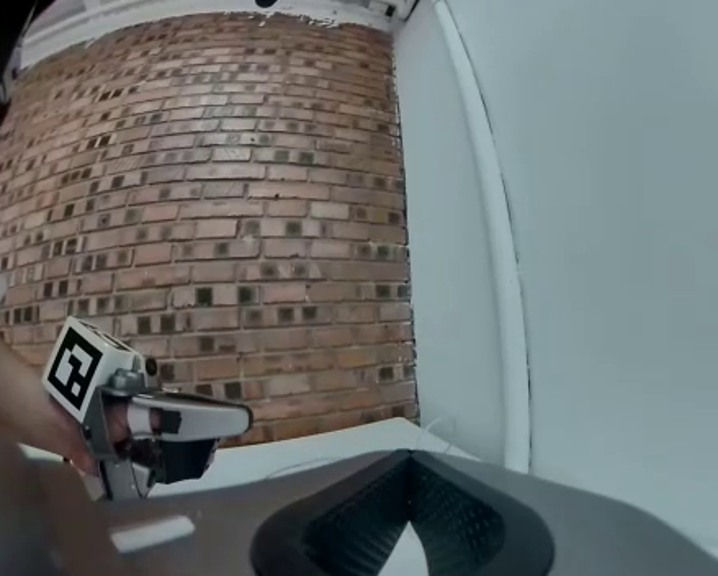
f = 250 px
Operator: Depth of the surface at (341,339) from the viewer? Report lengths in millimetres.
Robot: about 668 millimetres
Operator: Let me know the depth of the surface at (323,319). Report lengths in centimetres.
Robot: about 67 centimetres
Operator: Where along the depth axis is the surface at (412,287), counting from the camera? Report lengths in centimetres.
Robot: about 73 centimetres
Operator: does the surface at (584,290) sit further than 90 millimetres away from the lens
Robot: yes
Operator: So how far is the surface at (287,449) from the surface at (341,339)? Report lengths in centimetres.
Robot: about 31 centimetres
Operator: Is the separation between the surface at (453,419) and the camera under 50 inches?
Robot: yes
